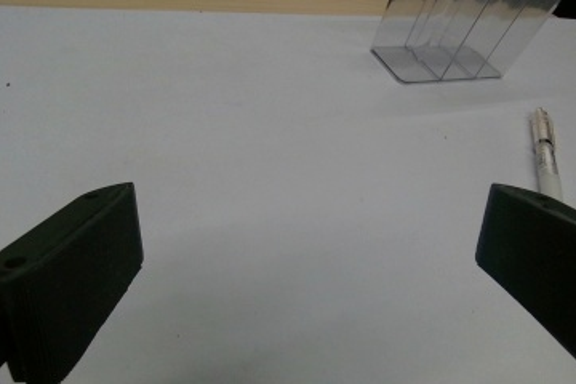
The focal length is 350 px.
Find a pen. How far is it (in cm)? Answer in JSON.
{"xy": [546, 157], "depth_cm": 25.2}
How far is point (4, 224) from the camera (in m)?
0.15
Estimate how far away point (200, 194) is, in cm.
18.6
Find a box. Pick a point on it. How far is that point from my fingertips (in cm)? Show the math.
Where the fingertips would meet: pixel (316, 215), depth ≈ 11.4 cm
Box: pixel (460, 40), depth ≈ 29.2 cm
Forward = object depth − fingertip depth = 29.2 − 11.4 = 17.8 cm
Right of the fingertips ≈ 13.7 cm
Down from the fingertips ≈ -13.6 cm
Straight-line distance = √(forward² + right² + down²) = √(17.8² + 13.7² + (-13.6)²) = 26.3 cm
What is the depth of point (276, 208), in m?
0.19
